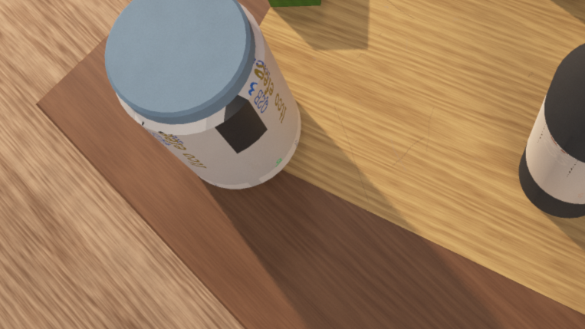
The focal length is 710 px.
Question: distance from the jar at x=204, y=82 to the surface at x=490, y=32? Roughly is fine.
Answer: 0.23 metres.

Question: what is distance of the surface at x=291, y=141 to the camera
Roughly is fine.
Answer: 0.48 metres.

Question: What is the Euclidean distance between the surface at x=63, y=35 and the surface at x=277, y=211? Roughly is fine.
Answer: 1.20 metres.

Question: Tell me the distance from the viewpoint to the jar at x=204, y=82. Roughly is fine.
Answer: 0.37 metres.

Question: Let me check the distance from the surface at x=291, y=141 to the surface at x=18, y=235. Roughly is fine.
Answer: 1.10 metres.

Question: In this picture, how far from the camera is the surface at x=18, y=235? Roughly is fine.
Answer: 1.43 metres.

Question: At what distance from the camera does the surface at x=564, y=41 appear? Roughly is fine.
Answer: 0.49 metres.

